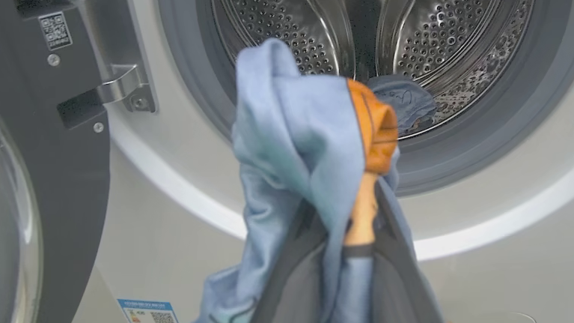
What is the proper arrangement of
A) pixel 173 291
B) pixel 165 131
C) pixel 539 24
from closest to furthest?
pixel 539 24
pixel 165 131
pixel 173 291

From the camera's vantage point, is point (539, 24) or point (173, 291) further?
point (173, 291)

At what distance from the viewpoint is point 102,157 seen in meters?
0.30

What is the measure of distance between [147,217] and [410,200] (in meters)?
0.26

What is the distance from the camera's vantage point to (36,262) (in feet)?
0.87

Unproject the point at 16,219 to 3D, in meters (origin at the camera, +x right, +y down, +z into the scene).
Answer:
(-0.169, 0.035, 0.255)

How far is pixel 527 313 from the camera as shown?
45.4cm

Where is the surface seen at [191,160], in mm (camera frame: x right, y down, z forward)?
(-88, -2, 359)

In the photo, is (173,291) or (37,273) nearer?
(37,273)

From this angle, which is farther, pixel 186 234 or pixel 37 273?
pixel 186 234

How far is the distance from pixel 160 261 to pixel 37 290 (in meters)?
0.17

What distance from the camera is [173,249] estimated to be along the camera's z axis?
42.1 centimetres

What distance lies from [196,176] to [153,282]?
167 millimetres

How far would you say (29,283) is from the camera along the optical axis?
267 millimetres

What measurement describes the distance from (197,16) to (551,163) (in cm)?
32.3

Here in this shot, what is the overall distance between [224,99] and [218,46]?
0.05m

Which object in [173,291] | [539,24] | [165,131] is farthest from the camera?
[173,291]

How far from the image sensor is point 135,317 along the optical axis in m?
0.51

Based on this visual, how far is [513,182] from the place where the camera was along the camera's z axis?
316mm

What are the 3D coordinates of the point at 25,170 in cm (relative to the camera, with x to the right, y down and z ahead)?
(-16.1, 0.5, 24.7)

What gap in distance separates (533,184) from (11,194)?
15.55 inches

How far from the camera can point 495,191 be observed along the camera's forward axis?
32.6 cm

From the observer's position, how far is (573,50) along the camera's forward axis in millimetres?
235
